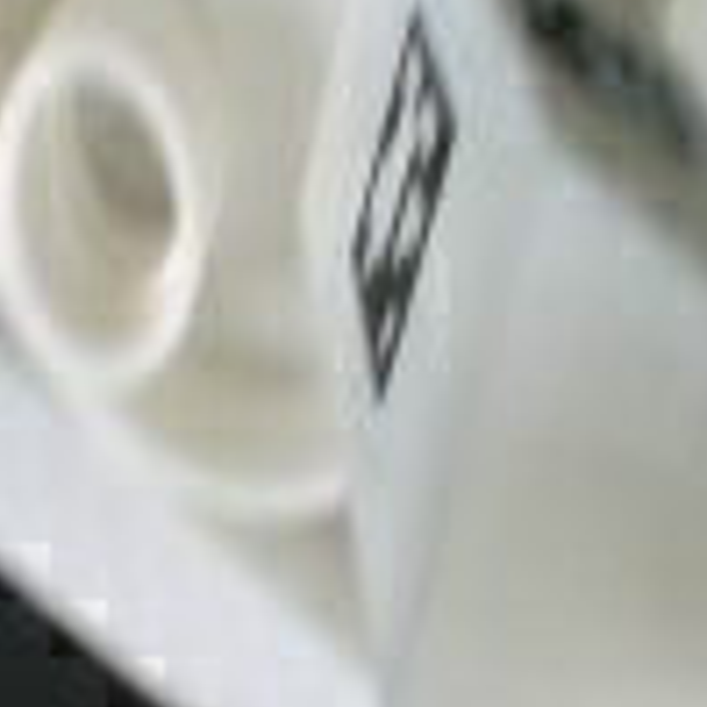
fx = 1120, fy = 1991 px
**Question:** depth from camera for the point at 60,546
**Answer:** around 194 millimetres

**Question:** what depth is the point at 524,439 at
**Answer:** around 97 millimetres

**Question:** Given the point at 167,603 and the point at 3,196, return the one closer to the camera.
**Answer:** the point at 3,196

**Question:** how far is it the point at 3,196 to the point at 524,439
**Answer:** around 99 millimetres

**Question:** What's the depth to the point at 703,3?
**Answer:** around 156 millimetres

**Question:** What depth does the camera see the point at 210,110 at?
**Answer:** around 176 millimetres

